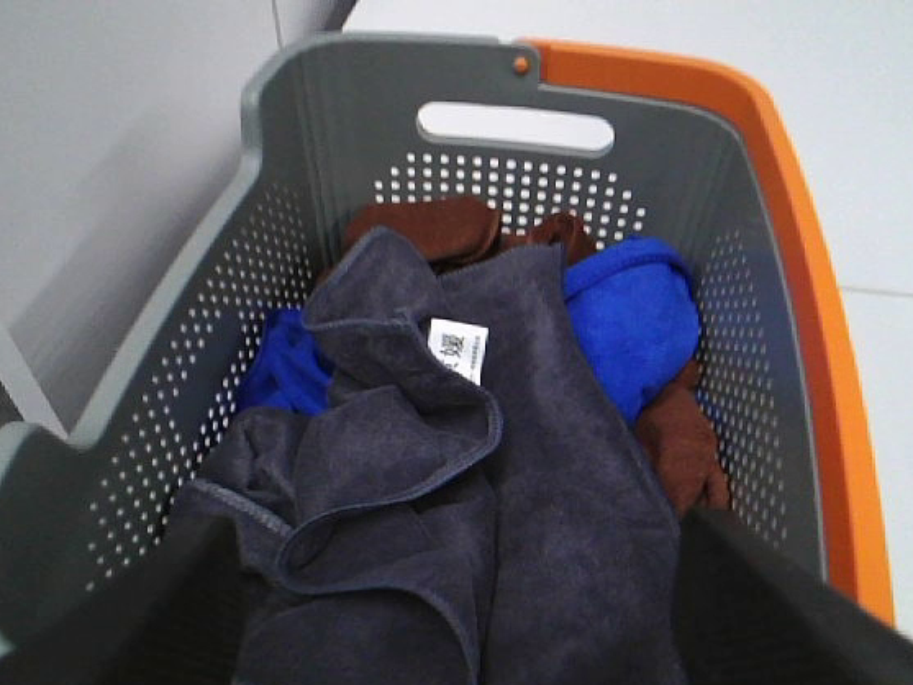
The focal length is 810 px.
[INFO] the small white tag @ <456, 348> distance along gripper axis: 23.2 cm
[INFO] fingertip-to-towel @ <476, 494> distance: 23.0 cm
